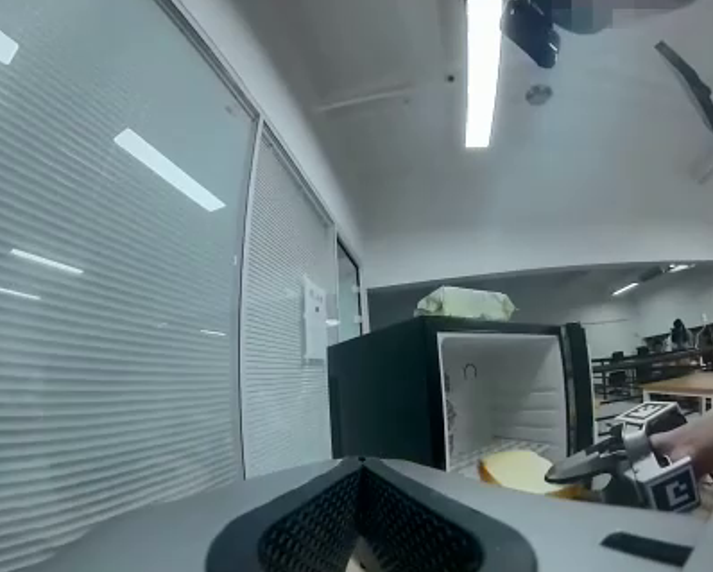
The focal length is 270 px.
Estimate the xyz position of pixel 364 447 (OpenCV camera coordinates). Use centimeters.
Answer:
(1.4, 28.1, 42.2)

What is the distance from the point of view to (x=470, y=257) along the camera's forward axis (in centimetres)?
296.1

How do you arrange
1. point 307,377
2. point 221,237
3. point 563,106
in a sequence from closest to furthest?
1. point 221,237
2. point 307,377
3. point 563,106

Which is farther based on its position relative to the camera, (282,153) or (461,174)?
(461,174)

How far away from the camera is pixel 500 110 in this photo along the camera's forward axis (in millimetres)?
2355

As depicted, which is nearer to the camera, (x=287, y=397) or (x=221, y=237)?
(x=221, y=237)

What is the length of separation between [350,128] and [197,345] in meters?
2.64

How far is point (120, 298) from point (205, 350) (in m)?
0.30

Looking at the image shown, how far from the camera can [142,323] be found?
563 mm

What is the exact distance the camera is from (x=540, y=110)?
7.450 ft

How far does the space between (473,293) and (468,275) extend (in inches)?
104.62

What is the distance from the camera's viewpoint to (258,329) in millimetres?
1042

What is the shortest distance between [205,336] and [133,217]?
1.287 feet

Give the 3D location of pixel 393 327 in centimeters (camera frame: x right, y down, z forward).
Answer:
(5.4, 6.0, 39.1)

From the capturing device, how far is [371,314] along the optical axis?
3457 mm

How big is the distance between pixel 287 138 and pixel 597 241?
342.4 centimetres

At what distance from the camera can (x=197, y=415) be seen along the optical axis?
0.66 m

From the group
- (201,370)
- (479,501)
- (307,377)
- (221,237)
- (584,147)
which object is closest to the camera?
(479,501)

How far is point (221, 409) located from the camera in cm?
74.5

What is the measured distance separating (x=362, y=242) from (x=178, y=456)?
292.3 centimetres

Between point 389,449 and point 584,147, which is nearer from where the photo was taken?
point 389,449

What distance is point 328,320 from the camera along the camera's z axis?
1.83 meters

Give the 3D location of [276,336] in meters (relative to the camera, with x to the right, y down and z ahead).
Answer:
(-0.355, 0.218, 1.161)
